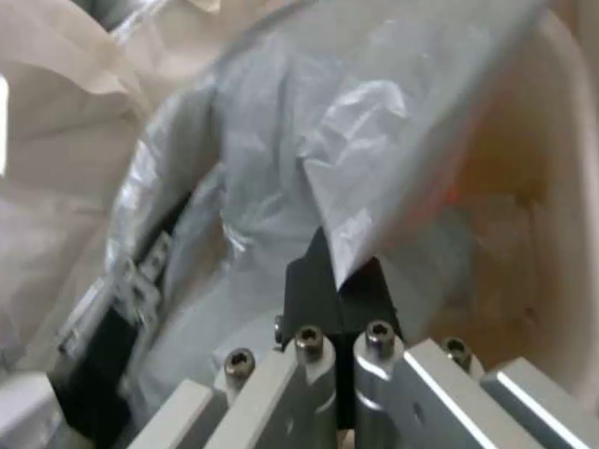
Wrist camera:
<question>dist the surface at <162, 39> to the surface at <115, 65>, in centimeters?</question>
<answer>~16.2 centimeters.</answer>
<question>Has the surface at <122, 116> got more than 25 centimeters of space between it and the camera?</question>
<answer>Yes.</answer>
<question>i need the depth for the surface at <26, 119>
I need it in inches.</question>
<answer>~13.7 inches.</answer>
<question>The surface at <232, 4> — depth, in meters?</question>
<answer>~0.620 meters.</answer>
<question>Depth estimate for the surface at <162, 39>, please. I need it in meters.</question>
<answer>~0.537 meters.</answer>
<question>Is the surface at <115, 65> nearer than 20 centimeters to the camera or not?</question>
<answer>No.</answer>
